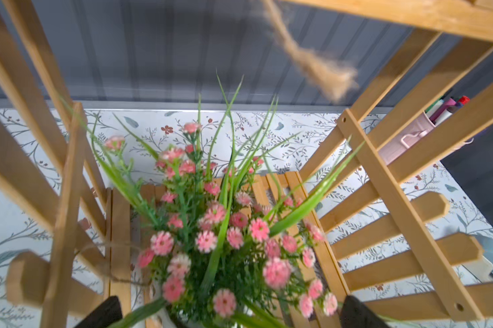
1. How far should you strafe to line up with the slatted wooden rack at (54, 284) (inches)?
From here, 3.6 in left.
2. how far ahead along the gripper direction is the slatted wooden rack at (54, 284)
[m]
The slatted wooden rack at (54, 284): 0.017 m.
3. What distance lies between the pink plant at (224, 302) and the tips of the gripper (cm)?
1.1 cm from the fingertips.
